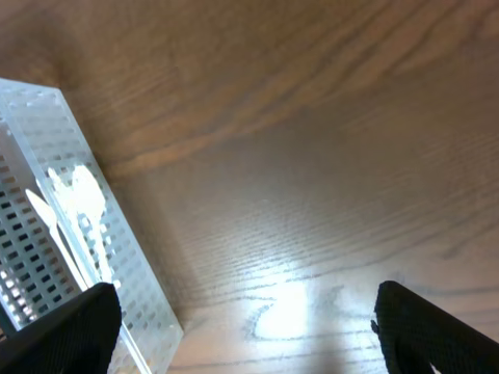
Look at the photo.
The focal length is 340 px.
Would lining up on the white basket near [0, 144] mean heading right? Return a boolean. false
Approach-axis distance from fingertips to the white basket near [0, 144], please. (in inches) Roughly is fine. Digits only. 12
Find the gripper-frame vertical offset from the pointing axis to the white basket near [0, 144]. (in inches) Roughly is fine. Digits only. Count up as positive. -2
